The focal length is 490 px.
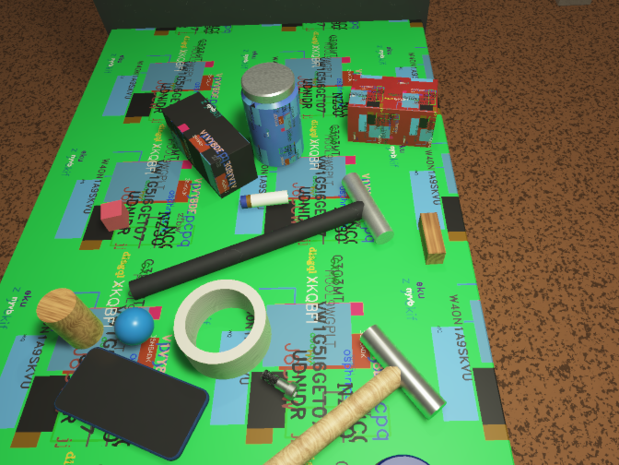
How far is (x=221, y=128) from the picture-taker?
2.228 feet

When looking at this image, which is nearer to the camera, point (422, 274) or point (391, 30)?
point (422, 274)

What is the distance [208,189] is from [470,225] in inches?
37.01

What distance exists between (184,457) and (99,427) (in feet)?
0.32

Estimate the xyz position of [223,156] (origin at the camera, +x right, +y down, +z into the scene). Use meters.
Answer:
(-0.113, -0.100, 0.648)

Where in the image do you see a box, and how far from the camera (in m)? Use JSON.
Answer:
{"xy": [392, 110], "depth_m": 0.685}

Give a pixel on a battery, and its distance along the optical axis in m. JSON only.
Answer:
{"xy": [264, 199], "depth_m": 0.671}

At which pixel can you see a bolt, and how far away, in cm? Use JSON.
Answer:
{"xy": [281, 385], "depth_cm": 52.2}

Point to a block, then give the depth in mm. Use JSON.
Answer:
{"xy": [431, 238], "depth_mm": 602}

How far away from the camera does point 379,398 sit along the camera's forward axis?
50.1 centimetres

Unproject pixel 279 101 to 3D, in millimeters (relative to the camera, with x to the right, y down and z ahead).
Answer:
(-38, -169, 633)

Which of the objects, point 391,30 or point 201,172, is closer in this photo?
point 201,172

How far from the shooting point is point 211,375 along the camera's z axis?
541 mm

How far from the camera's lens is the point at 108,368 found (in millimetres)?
554

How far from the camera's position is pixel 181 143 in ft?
2.36

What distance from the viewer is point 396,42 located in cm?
89.0

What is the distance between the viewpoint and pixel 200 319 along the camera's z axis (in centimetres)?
57.8

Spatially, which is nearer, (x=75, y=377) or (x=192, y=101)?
(x=75, y=377)

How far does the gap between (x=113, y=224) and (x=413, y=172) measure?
1.389ft

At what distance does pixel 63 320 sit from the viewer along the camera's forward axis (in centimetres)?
52.3

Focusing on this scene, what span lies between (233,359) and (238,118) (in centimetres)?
42.8
